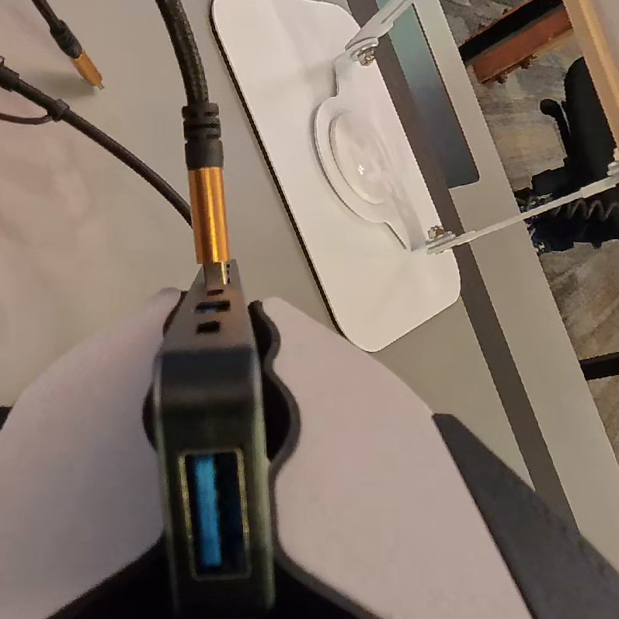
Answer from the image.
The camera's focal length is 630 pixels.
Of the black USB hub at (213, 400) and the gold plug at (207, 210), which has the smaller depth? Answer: black USB hub
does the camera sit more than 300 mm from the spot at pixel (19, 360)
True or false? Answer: false
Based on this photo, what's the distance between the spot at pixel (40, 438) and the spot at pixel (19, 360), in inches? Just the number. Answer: 5.7
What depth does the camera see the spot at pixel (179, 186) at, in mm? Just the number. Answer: 296
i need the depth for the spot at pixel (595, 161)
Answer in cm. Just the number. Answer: 167.6
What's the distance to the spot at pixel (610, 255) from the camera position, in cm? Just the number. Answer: 356.1
